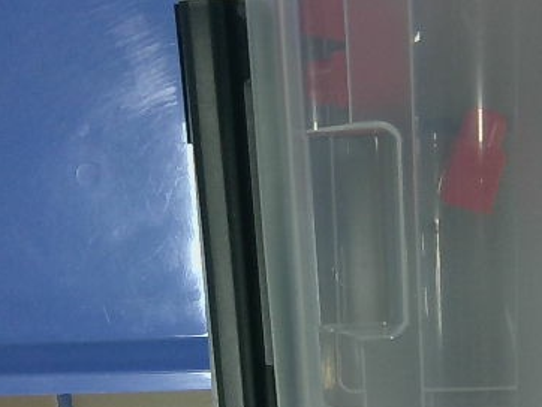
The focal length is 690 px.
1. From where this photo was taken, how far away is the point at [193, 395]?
47.5 cm
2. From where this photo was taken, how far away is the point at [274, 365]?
28.1 cm
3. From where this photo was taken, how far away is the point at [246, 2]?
25.6 cm
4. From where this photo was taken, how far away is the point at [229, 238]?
26.5 cm
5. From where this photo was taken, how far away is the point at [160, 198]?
44.9 cm
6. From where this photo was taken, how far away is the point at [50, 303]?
47.1 cm
